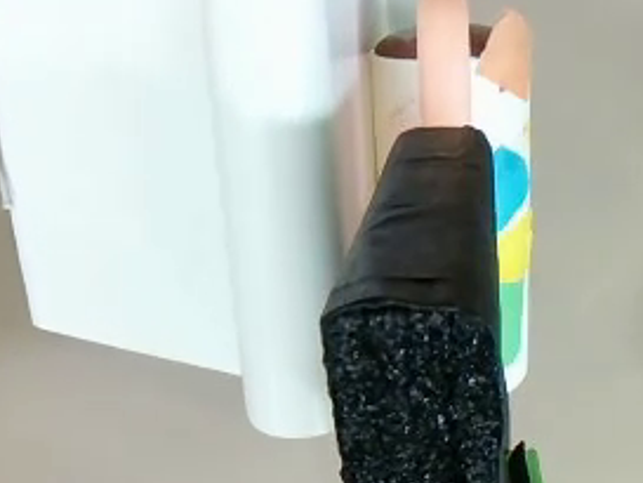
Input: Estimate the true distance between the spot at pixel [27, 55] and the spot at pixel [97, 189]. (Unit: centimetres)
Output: Approximately 4.1 cm.
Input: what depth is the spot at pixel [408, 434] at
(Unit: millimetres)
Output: Approximately 95 mm.
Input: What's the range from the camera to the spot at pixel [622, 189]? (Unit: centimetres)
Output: Approximately 32.8 cm.
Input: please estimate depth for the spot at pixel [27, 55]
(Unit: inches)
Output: Approximately 8.4 in.
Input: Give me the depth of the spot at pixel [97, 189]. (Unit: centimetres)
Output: Approximately 21.4 cm.
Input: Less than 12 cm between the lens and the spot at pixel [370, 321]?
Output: Yes.
